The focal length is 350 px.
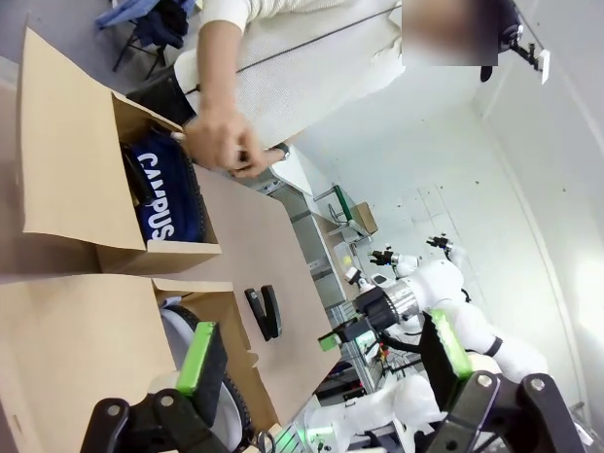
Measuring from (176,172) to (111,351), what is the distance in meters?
0.327

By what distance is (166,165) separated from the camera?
536 mm

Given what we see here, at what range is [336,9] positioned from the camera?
2.130ft

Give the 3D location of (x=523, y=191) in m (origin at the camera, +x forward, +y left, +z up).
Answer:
(3.205, -2.337, 0.375)

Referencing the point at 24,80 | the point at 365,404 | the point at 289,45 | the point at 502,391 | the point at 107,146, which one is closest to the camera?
the point at 502,391

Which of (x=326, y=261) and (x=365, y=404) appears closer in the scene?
(x=365, y=404)

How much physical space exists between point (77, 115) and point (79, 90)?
0.042 metres

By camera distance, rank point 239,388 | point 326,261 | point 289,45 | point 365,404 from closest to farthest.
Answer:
point 239,388 < point 289,45 < point 365,404 < point 326,261

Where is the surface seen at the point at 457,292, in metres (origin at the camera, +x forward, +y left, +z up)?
(0.723, -0.346, -0.145)

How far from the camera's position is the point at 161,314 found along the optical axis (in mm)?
409

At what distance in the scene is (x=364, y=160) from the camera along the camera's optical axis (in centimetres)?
378.3

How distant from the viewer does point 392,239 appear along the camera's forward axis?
140.75 inches

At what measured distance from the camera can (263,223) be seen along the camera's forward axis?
3.187 ft

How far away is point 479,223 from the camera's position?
3318 millimetres

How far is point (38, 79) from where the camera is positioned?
25.6 cm

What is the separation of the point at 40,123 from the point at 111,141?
14.4cm

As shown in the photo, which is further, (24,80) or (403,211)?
(403,211)

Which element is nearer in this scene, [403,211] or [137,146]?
[137,146]

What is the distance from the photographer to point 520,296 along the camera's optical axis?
3.077 m

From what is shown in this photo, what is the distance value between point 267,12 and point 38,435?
29.15 inches

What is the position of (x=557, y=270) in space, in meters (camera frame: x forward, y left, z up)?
(2.932, -2.624, -0.441)

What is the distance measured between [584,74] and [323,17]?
2287 millimetres

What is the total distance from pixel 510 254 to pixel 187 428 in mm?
3781
